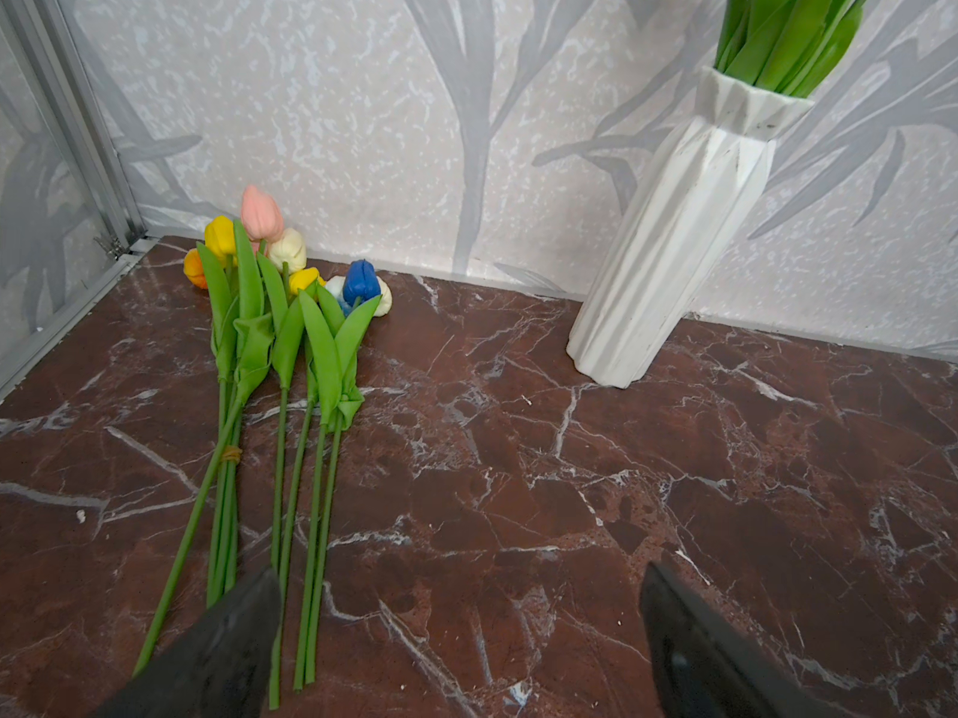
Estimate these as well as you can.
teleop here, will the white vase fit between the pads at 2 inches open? no
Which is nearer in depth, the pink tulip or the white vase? the white vase
